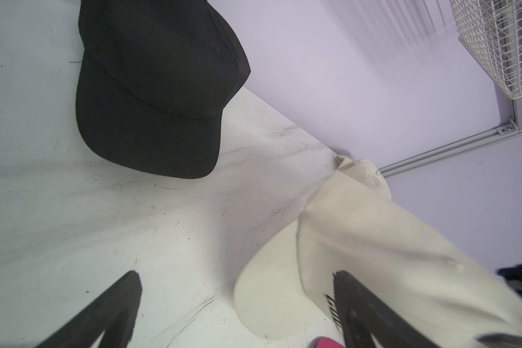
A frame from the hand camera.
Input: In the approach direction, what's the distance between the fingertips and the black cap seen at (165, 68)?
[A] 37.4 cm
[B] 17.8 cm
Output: B
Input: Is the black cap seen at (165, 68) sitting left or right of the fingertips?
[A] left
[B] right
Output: A
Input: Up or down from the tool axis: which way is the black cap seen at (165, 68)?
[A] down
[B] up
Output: B
